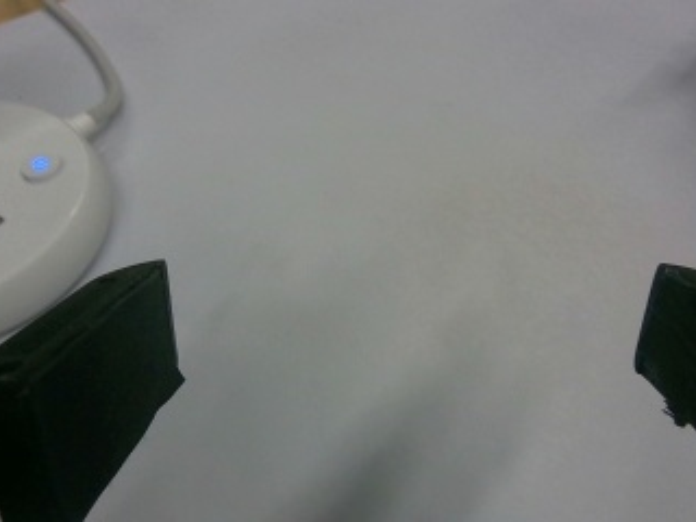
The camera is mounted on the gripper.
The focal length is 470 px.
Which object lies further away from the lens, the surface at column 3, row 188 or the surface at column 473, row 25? surface at column 473, row 25
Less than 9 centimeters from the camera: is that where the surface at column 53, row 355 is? yes
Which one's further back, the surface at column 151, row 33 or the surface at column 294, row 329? surface at column 151, row 33
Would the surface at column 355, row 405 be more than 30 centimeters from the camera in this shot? no
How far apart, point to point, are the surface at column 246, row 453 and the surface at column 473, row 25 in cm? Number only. 31.8
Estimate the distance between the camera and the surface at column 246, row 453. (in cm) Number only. 16.5
